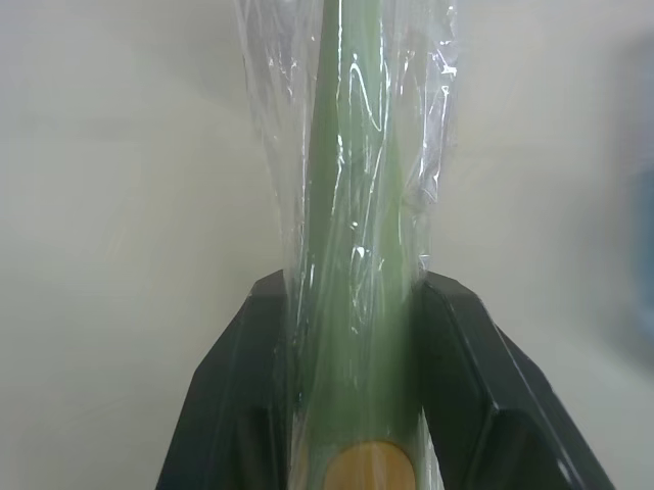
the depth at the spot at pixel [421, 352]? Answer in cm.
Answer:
I'd say 7.8 cm.
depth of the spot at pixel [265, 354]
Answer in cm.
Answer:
Estimated at 6.3 cm.
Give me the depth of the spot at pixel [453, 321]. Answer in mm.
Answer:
68 mm or so.
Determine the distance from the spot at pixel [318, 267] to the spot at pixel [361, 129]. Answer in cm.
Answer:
Somewhere around 2.9 cm.
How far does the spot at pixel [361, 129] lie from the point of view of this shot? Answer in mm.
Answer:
Around 81 mm.
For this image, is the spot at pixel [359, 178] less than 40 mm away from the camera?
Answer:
Nope
